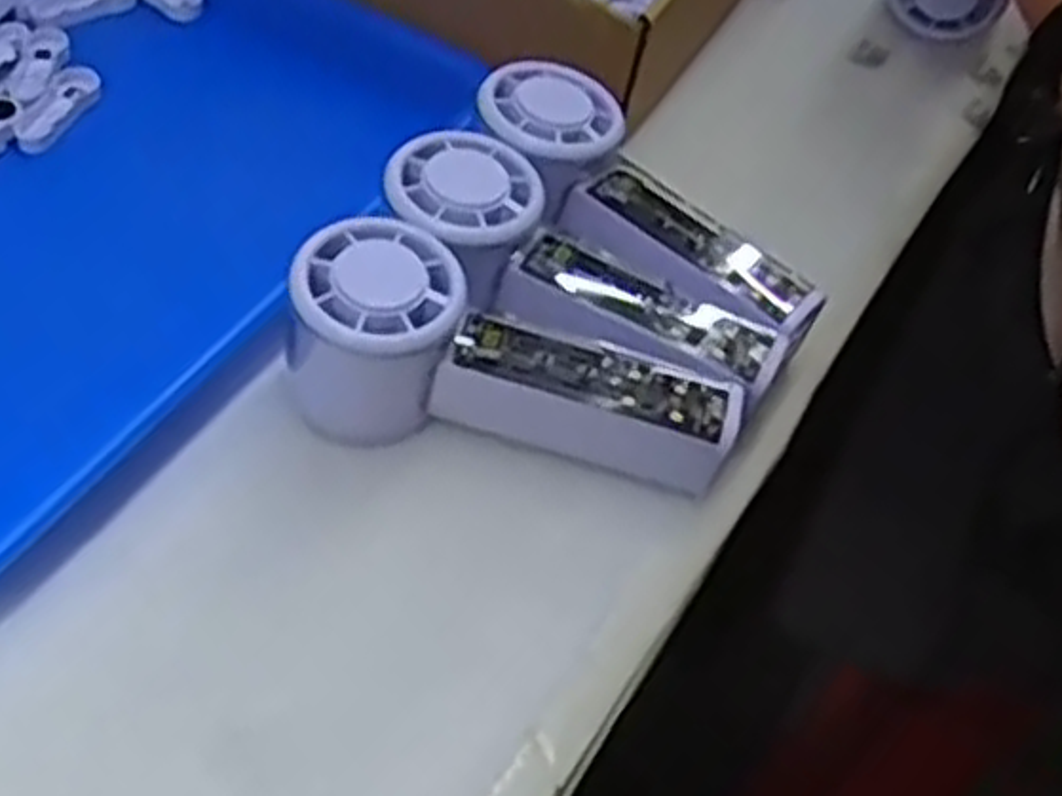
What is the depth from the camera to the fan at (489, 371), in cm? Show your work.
Edges: (288, 331), (744, 397)
Physical size parallel to the image plane ~ 15.9 cm
Size in pixels = sqrt((744 - 288)**2 + (397 - 331)**2) = 461 px
Focal length ~ 1230 px
Depth = focal length * physical size / size in pixels = 1230 * 15.9 / 461 = 42.4 cm
